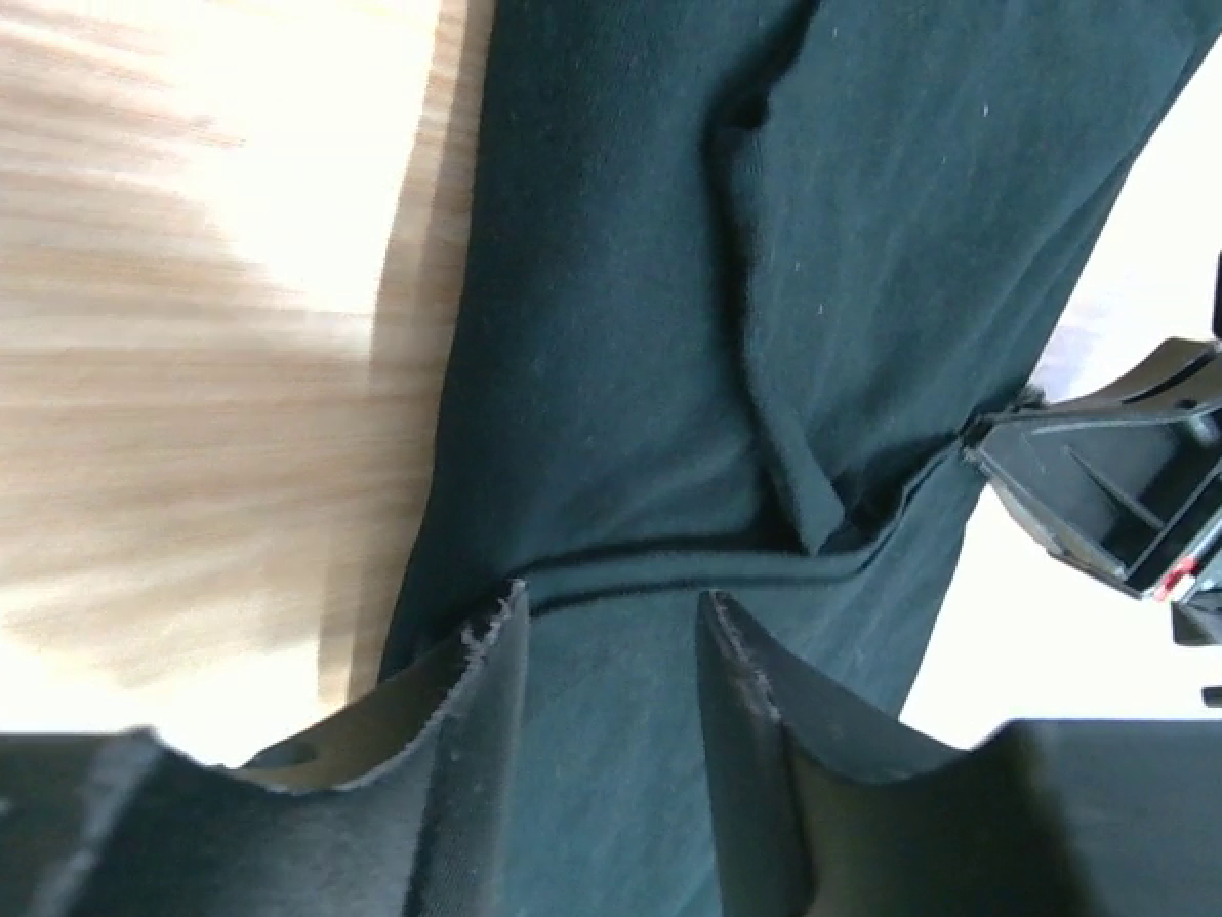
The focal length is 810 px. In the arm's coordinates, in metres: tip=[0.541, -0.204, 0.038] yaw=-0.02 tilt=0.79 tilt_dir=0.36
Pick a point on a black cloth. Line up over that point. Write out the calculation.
Black cloth: at (784, 234)
Where the gripper would land: (569, 562)
Offset right in the picture ≈ 0.054 m
Offset up in the picture ≈ 0.053 m
Picture right, in the arm's axes = (cos(yaw), sin(yaw)) = (cos(-0.02), sin(-0.02)) = (1.000, -0.020)
Picture up, in the arm's axes = (-sin(yaw), cos(yaw)) = (0.020, 1.000)
Move = offset right · picture right + offset up · picture up = 0.054 · (1.000, -0.020) + 0.053 · (0.020, 1.000) = (0.055, 0.052) m
Target = tip + move = (0.541, -0.204) + (0.055, 0.052) = (0.596, -0.152) m
Distance to move = √(0.055² + 0.052²) = 0.076 m
Lined up to begin with (within 0.02 m)? 0.076 ≥ 0.02, so no
